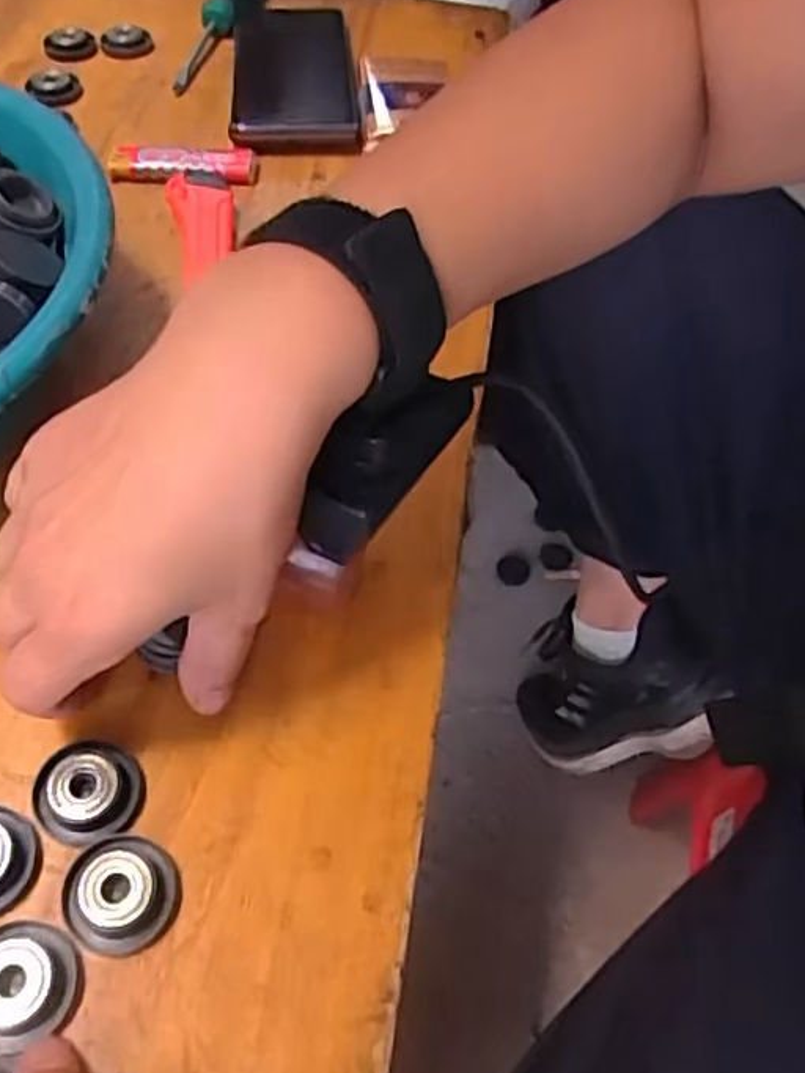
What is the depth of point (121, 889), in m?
0.271
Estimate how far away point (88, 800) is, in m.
0.289
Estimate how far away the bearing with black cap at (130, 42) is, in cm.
61.6
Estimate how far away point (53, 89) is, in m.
0.570
